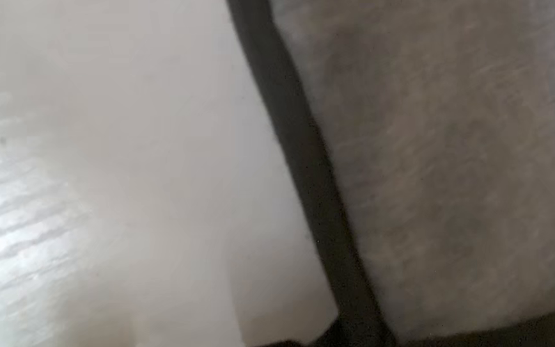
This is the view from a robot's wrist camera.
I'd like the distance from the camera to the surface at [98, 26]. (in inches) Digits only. 4.0
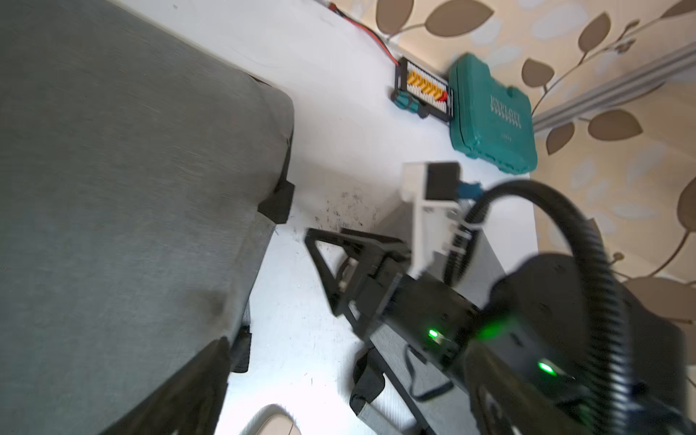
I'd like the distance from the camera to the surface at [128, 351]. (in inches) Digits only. 7.5
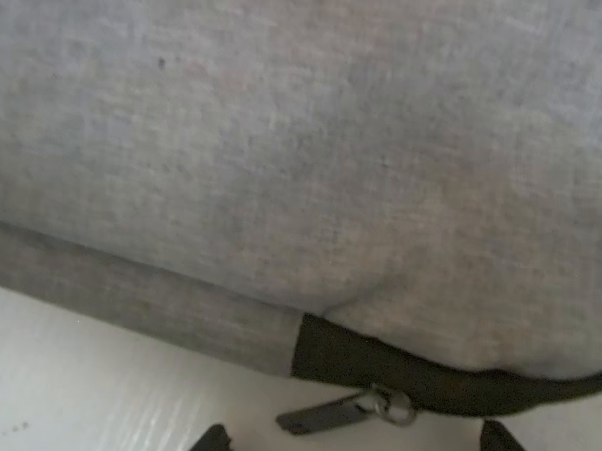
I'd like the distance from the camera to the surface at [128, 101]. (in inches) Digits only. 3.3
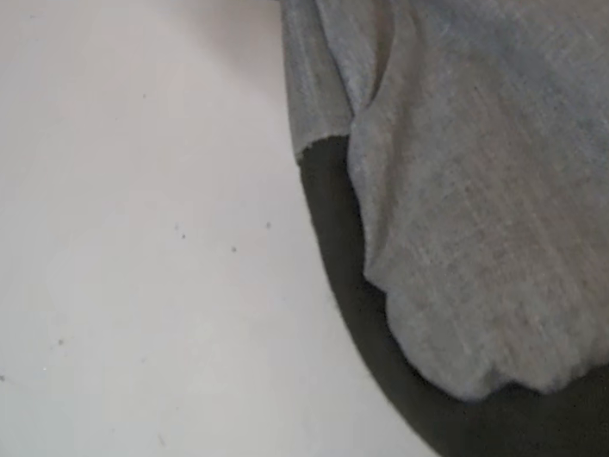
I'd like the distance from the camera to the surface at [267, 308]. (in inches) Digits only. 6.9
